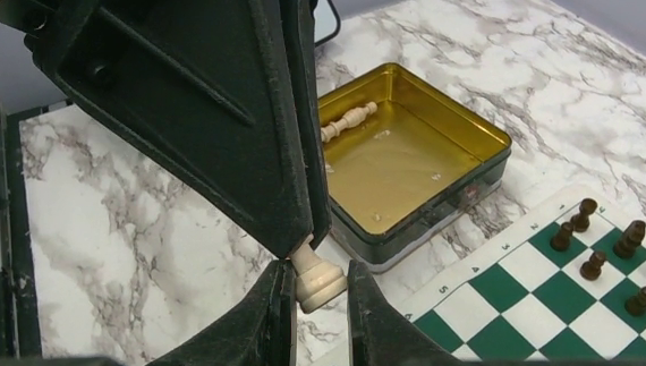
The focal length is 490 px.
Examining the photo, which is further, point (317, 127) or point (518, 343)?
point (518, 343)

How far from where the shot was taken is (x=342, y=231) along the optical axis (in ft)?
1.348

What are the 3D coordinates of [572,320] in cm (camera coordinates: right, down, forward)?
(19.5, 10.7, 37.0)

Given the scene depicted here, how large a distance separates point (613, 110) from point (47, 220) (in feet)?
1.977

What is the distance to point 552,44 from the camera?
62.1cm

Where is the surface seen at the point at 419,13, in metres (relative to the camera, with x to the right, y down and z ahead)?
(0.136, -0.236, 0.693)

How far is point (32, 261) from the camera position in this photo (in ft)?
1.495

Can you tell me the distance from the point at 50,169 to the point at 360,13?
0.459 metres

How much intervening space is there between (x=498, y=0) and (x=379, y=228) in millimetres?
445

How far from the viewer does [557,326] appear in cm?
36.8

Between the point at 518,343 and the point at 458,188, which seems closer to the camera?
the point at 518,343

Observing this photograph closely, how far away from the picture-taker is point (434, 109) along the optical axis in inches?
20.05

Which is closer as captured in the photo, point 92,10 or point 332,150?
point 92,10

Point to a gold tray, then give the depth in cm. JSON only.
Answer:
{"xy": [424, 218], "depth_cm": 40.2}

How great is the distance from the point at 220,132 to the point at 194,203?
1.203 ft

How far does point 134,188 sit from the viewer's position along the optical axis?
50.7 centimetres

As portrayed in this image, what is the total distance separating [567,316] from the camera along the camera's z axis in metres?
0.373

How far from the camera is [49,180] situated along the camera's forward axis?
526mm
